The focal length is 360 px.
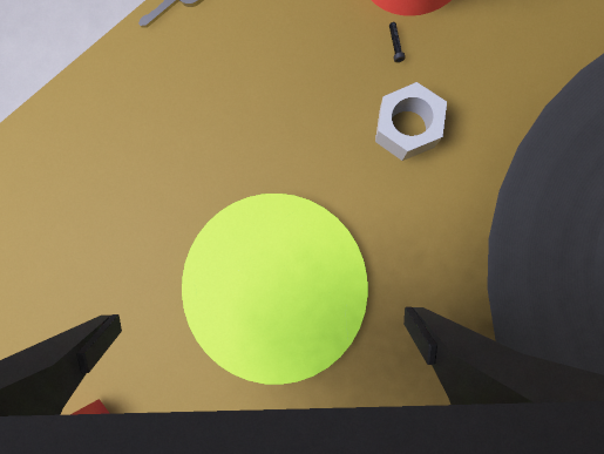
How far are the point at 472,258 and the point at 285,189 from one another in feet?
0.353

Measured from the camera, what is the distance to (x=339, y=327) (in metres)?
0.193

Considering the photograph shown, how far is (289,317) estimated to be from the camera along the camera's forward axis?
0.197 m

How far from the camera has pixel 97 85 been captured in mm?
230

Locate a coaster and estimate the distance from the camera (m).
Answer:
(275, 289), 0.199 m

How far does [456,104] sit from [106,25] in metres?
1.055

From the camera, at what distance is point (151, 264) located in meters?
0.213

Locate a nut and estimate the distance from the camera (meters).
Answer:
[419, 106], 0.197 meters

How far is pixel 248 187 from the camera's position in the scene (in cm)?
21.2

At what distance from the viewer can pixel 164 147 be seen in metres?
0.220

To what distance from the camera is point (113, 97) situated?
0.748ft

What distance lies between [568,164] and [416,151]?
0.070m

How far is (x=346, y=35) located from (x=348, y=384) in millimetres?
198

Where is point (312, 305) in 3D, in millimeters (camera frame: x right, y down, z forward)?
(6, 43, 196)

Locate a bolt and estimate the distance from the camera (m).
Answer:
(396, 43), 0.207 m

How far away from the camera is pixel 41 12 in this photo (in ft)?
3.170

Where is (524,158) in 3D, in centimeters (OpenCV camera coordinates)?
(10.6, -3.2, 17.6)
